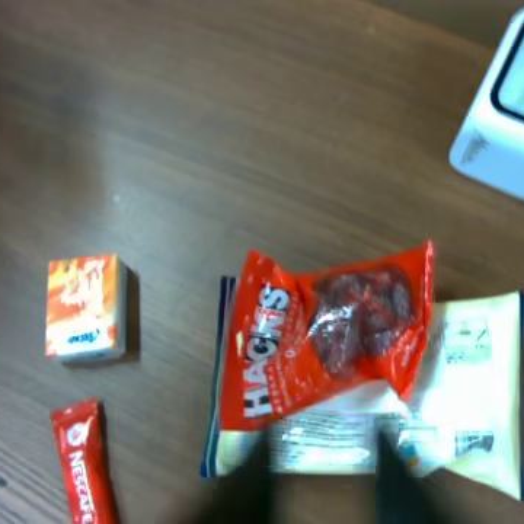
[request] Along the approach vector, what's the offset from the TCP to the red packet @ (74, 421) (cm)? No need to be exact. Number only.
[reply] 18
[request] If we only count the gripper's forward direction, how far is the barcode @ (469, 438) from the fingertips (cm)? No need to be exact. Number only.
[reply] 15
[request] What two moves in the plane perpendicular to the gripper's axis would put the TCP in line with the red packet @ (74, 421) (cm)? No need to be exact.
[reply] left 18, then down 17
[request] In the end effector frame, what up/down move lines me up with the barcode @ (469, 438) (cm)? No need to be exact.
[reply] down 16
